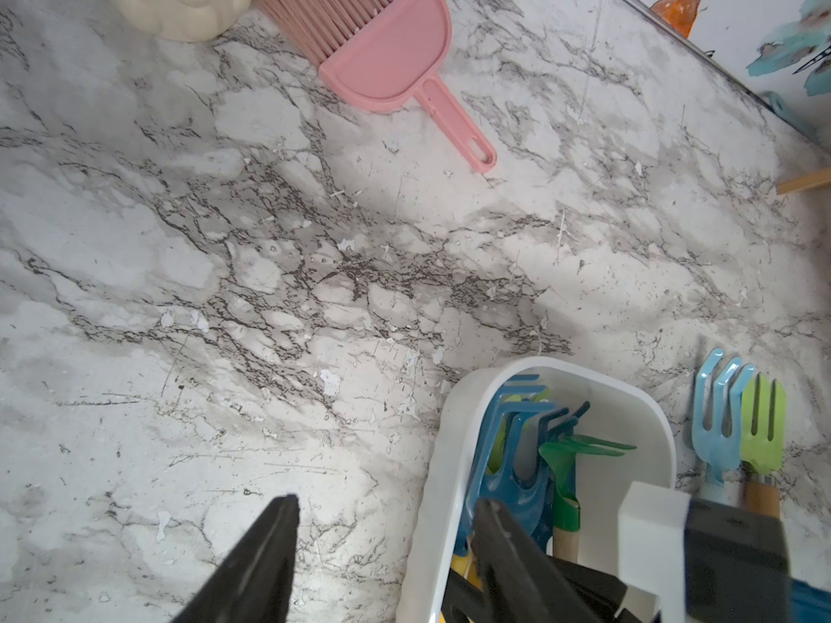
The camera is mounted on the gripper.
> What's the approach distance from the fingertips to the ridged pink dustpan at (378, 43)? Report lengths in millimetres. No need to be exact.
246mm
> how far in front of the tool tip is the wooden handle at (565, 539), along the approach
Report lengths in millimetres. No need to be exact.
93mm
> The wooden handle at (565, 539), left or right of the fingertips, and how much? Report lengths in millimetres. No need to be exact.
right 130mm
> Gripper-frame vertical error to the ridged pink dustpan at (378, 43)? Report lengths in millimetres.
up 139mm
